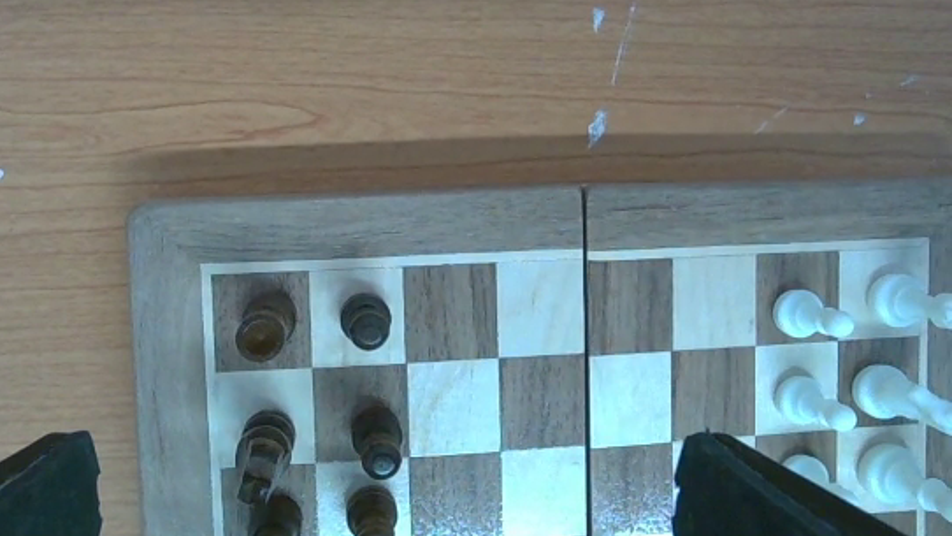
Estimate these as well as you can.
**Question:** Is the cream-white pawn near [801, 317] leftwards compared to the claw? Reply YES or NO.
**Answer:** NO

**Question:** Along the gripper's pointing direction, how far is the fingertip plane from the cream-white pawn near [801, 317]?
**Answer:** 0.117 metres

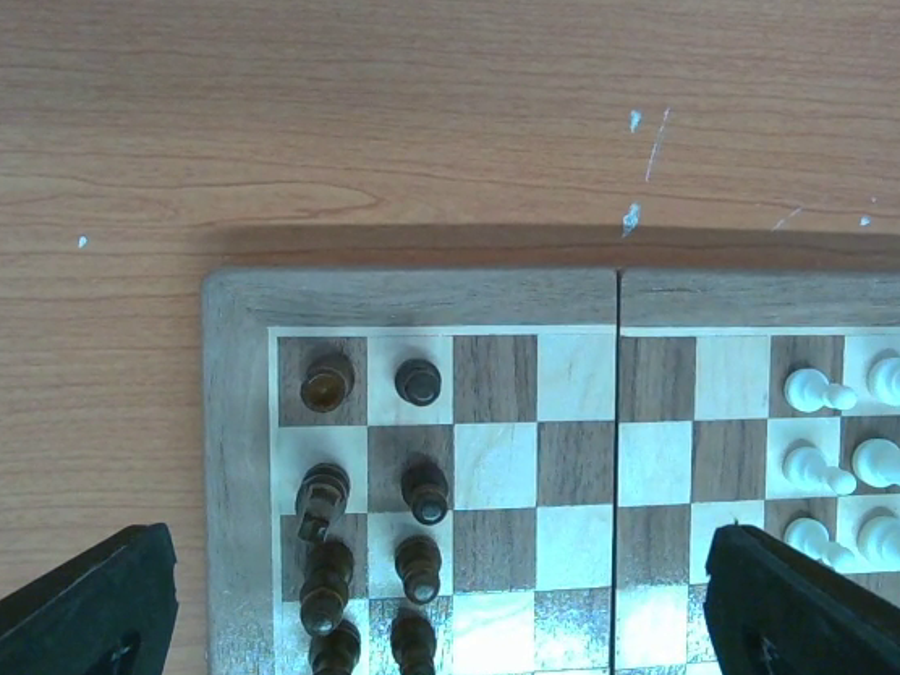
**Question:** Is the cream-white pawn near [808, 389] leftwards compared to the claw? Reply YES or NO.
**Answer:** NO

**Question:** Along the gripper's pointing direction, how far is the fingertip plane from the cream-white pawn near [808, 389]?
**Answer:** 0.127 metres

